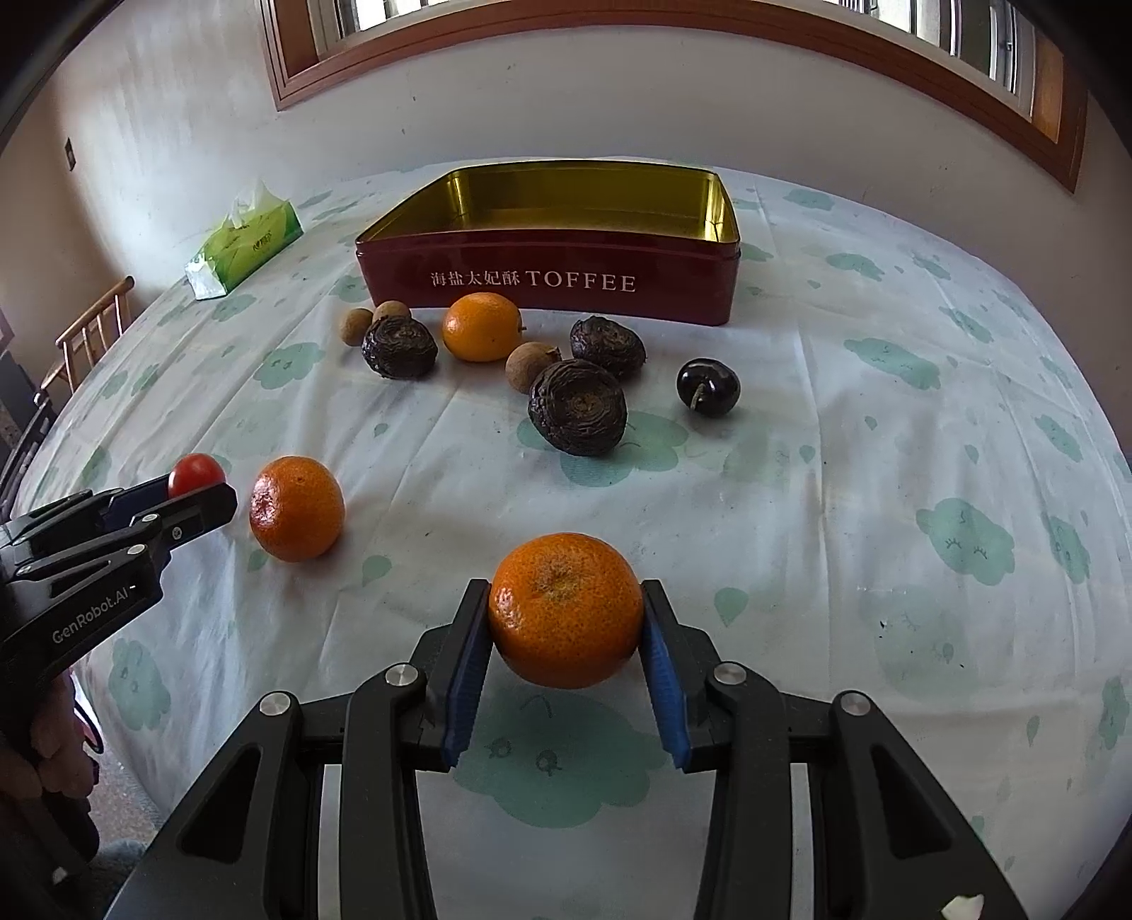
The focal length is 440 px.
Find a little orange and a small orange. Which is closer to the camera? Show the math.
Little orange: pixel (481, 327), depth ≈ 19.2 cm
Small orange: pixel (564, 605), depth ≈ 9.7 cm
Depths: 9.7 < 19.2
Closer to the camera: small orange
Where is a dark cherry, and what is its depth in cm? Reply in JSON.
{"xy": [709, 388], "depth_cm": 17.1}
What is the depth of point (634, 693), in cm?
12.1
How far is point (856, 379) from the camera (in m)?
0.195
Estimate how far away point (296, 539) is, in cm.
13.5
